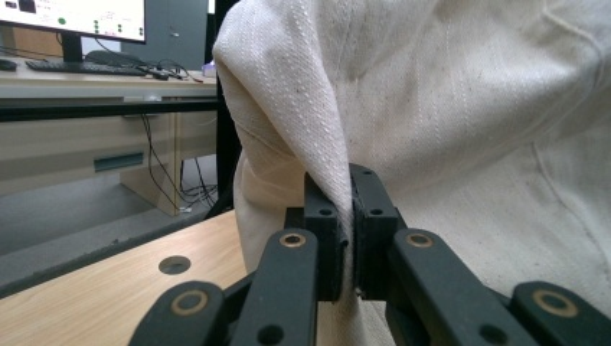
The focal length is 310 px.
<question>Which is closer: the surface at (188, 173), the surface at (172, 166)?</question>
<answer>the surface at (172, 166)</answer>
<question>Which is closer: the surface at (177, 203), the surface at (72, 110)?</question>
<answer>the surface at (72, 110)</answer>
<question>Which is closer: the surface at (154, 296), the surface at (35, 231)?</question>
<answer>the surface at (154, 296)</answer>
<question>Range to the surface at (25, 52)?</question>
<answer>1.42 meters</answer>
<question>Can you estimate how far the surface at (154, 296) is from the surface at (25, 52)?</question>
<answer>1.62 meters</answer>
<question>I want to know how far the surface at (177, 203) is from the surface at (35, 231).</question>
<answer>0.61 meters</answer>
<question>Distance between the surface at (172, 166) and the surface at (188, 173) please</question>
<answer>0.29 meters</answer>
